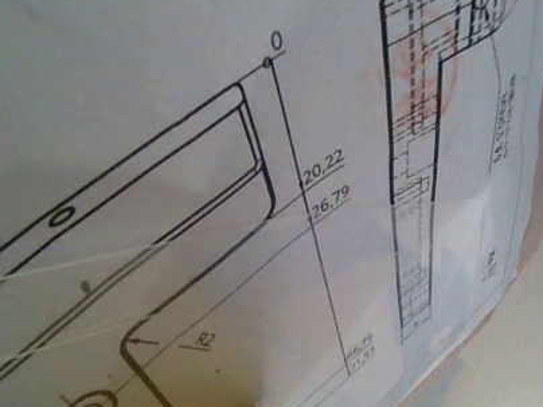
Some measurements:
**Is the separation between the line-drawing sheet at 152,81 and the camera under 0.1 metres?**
Yes

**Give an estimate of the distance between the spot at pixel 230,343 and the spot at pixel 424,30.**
0.052 metres

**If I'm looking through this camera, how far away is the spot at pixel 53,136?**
0.051 metres

